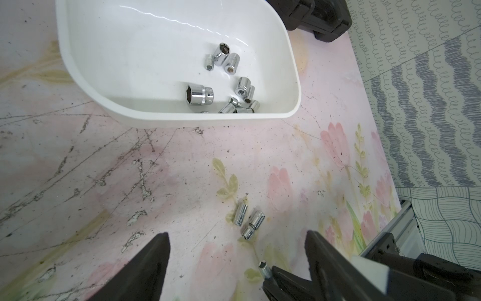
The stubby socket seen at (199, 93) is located 16.6 centimeters from the end effector's fingertips.
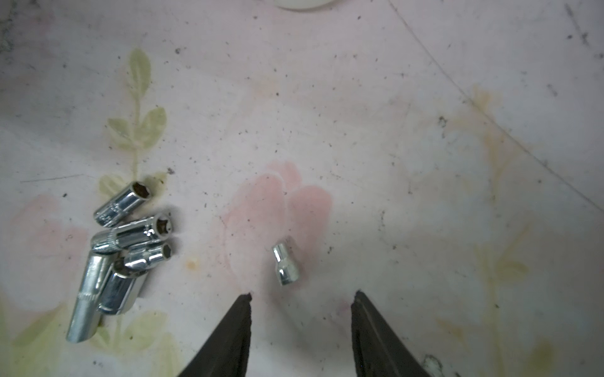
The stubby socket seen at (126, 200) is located 10.0 centimeters from the end effector's fingertips.
